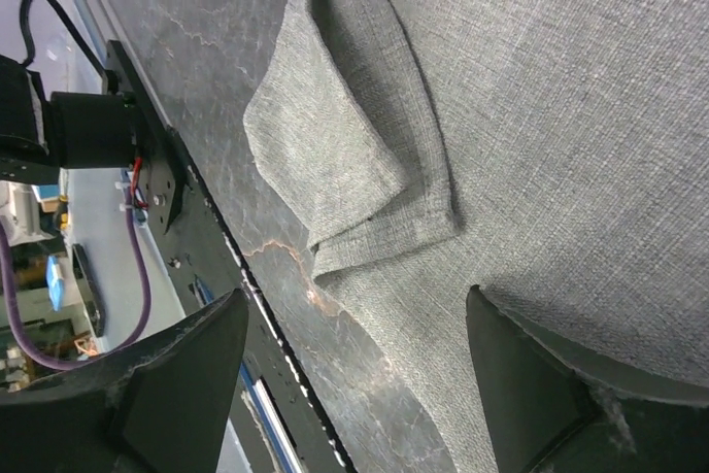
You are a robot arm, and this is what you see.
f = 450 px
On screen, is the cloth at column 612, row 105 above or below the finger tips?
above
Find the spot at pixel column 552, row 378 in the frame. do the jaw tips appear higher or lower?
higher
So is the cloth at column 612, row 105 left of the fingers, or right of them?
right
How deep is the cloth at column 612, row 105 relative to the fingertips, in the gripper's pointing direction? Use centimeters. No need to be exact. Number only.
2
